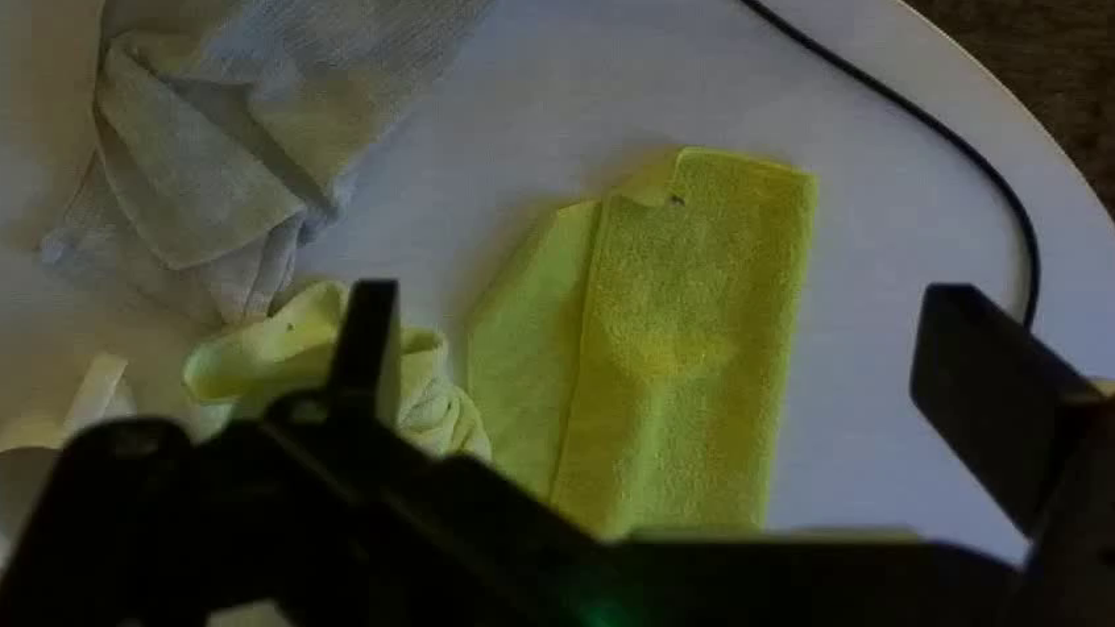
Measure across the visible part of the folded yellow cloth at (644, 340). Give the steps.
True size ~ 21.0 cm
Edge pixels: (473, 312), (786, 364)
Size in the image = sqrt((786 - 473)**2 + (364 - 312)**2) = 317 px
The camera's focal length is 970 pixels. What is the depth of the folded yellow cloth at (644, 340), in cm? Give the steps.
Distance = focal length * true size / size in the image = 970 * 21.0 / 317 = 64.3 cm
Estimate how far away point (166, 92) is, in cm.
55.3
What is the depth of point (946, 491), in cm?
68.5
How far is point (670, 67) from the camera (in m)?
0.578
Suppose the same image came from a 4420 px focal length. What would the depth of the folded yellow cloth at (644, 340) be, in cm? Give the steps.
Distance = focal length * true size / size in the image = 4420 * 21.0 / 317 = 292.8 cm
